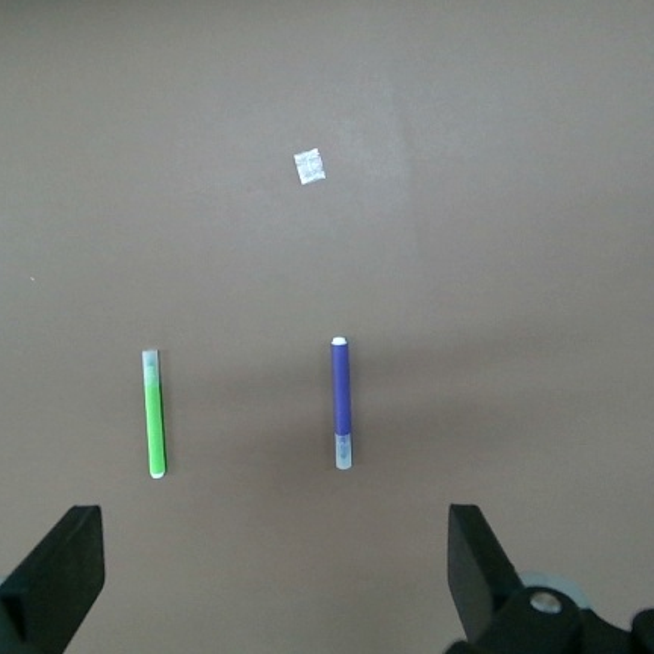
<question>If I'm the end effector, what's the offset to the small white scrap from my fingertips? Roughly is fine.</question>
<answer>right 0 inches, then up 6 inches, then forward 16 inches</answer>
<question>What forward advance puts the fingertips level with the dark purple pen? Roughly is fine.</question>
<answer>16 inches</answer>
